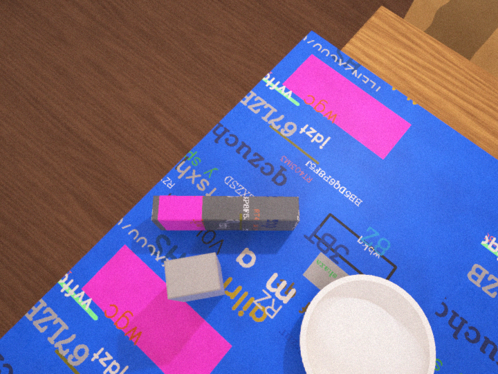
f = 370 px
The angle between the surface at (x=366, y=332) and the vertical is 90°.
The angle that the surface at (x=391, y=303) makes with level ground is 48°.
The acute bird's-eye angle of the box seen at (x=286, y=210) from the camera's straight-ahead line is 86°.
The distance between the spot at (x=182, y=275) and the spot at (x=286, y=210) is 3.6 in.
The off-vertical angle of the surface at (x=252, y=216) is 87°.
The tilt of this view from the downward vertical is 18°.
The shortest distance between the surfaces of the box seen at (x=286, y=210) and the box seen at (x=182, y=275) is 1.1 in.
